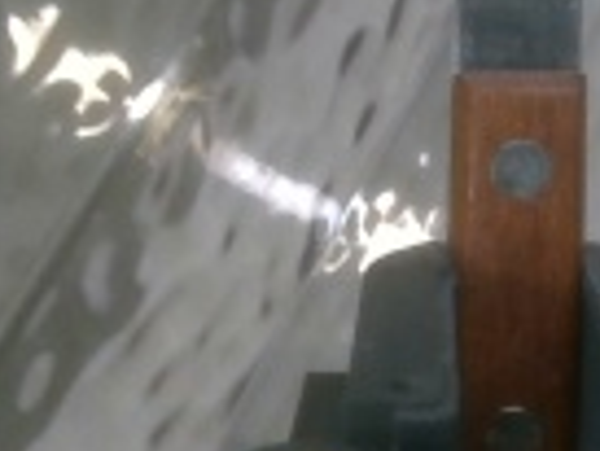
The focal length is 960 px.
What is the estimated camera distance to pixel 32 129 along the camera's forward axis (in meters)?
0.162

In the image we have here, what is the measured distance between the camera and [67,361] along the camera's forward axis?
0.429 ft

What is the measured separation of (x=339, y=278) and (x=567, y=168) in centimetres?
10.9

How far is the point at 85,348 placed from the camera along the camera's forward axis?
0.133 metres

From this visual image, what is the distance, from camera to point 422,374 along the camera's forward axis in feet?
0.226

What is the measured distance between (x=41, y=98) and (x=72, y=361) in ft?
0.161

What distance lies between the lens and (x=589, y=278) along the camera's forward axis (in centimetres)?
8.1

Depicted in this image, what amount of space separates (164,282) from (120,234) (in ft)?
0.053

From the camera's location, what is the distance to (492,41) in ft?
0.276

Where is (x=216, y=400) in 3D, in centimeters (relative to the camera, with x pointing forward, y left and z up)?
(17.5, 1.4, -3.2)

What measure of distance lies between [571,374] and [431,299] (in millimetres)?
15

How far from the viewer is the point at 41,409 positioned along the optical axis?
5.12 inches

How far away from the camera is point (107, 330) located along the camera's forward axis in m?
0.136

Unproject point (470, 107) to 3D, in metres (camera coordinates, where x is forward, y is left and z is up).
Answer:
(0.085, -0.016, 0.011)

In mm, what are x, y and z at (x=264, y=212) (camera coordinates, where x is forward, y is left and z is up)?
(162, 5, 2)

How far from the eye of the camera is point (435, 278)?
8.4cm
